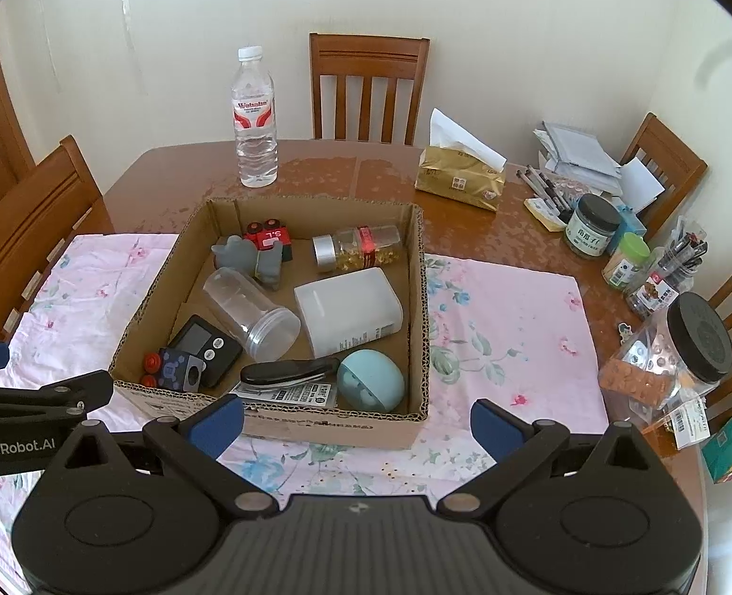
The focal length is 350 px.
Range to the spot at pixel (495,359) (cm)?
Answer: 34.1 cm
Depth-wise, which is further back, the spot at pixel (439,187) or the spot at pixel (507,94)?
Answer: the spot at pixel (507,94)
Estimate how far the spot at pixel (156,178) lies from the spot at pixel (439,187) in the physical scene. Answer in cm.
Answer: 49.9 cm
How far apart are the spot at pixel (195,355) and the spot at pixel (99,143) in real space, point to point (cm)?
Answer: 164.5 cm
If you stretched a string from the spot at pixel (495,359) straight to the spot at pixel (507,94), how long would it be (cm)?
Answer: 114.2 cm
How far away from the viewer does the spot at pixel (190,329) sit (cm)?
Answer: 31.4 cm
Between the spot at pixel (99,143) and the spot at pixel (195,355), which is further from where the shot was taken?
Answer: the spot at pixel (99,143)
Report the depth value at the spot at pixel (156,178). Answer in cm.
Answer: 54.1 cm
